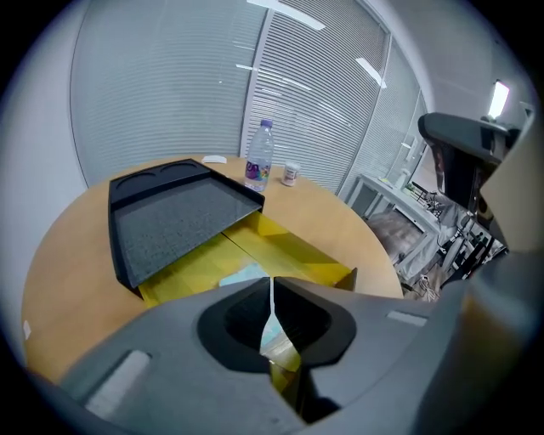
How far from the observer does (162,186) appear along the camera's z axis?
18.3 centimetres

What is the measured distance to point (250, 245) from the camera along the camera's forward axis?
0.709 feet

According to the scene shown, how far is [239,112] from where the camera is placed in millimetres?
582

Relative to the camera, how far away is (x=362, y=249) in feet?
0.87

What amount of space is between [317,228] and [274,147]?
0.71 meters

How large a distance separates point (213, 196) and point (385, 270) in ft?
1.28

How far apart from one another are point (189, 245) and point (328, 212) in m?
0.36

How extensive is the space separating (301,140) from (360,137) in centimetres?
71.7

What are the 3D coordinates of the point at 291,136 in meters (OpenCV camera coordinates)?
(0.131, -0.541, 0.791)

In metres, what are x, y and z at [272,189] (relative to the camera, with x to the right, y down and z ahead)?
(-0.001, -0.087, 0.418)

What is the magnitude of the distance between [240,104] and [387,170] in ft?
7.21

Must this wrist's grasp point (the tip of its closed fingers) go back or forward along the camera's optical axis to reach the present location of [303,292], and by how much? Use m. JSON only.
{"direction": "back", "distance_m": 0.037}

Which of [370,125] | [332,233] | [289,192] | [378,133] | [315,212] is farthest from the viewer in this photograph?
[378,133]

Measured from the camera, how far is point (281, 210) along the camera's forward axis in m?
0.33

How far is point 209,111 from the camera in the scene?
52.0 centimetres

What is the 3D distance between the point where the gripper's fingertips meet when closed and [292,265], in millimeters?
99

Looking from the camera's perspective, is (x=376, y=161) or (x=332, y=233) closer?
(x=332, y=233)

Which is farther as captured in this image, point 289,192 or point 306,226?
point 289,192

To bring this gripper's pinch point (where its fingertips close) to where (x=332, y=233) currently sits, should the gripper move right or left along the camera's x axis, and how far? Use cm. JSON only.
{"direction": "right", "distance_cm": 13.7}

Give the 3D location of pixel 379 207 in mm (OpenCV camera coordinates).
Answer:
(1813, -129, 1810)

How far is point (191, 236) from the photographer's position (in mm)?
137

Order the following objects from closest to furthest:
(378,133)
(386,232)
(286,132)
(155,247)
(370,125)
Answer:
(155,247) < (286,132) < (370,125) < (378,133) < (386,232)

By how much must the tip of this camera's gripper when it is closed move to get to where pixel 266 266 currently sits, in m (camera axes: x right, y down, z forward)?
(-0.018, 0.026, 0.080)

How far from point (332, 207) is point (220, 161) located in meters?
0.51

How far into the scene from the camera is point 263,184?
37.3cm

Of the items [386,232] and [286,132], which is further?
[386,232]

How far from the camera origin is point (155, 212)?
5.85 inches
